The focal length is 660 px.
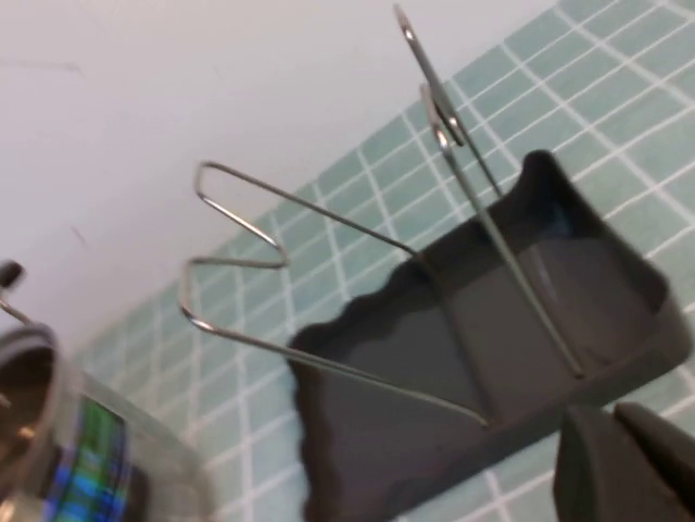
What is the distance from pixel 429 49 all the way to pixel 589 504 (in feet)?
1.707

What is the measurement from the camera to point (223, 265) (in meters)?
0.601

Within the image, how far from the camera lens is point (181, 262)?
25.80 inches

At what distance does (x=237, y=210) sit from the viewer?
0.623 metres

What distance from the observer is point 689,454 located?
0.096 meters

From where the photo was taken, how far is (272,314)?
50.7 cm

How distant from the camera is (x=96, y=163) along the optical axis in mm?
577

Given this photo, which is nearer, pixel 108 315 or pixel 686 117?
pixel 686 117

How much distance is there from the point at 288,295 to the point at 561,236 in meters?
0.215

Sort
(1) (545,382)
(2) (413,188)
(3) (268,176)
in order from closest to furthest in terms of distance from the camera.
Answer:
(1) (545,382) → (2) (413,188) → (3) (268,176)

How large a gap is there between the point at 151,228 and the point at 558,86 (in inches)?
14.98

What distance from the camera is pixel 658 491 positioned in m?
0.087

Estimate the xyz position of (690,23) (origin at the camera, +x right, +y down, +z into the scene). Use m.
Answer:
(0.232, -0.170, 0.447)

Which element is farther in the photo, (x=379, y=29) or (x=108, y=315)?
(x=108, y=315)

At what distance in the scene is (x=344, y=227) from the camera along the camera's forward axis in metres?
0.524

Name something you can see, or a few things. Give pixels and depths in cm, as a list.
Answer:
- rack (467, 359): 36.8 cm

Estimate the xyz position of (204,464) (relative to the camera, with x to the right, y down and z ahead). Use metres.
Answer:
(-0.095, 0.128, 0.445)
